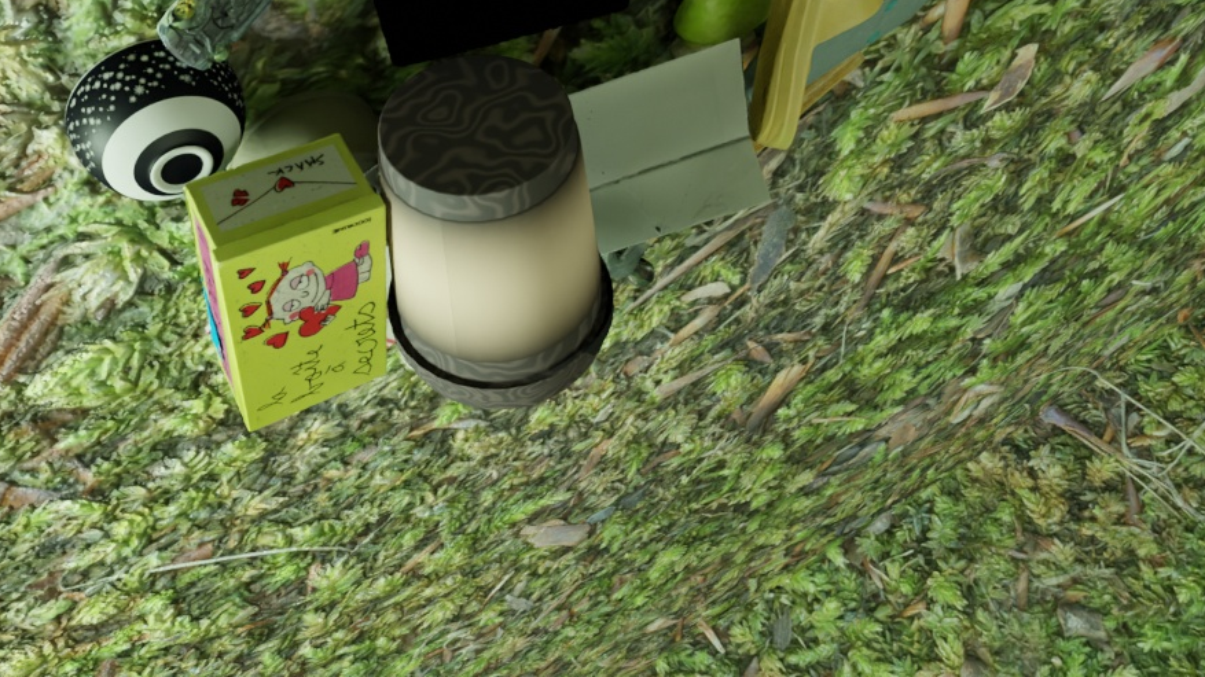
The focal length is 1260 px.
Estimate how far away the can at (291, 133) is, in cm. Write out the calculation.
Endpoints: (242, 138), (377, 158)
Actual size ~ 10.4 cm
Size in pixels = sqrt((377 - 242)**2 + (158 - 138)**2) = 136 px
Distance = focal length * actual size / size in pixels = 1260 * 10.4 / 136 = 96.4 cm
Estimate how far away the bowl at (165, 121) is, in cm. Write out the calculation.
Endpoints: (64, 121), (245, 121)
Actual size ~ 12.3 cm
Size in pixels = 245 - 64 = 181 px
Distance = focal length * actual size / size in pixels = 1260 * 12.3 / 181 = 85.6 cm
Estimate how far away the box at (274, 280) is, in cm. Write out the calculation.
Endpoints: (259, 159), (338, 395)
Actual size ~ 17.9 cm
Size in pixels = sqrt((338 - 259)**2 + (395 - 159)**2) = 249 px
Distance = focal length * actual size / size in pixels = 1260 * 17.9 / 249 = 90.6 cm
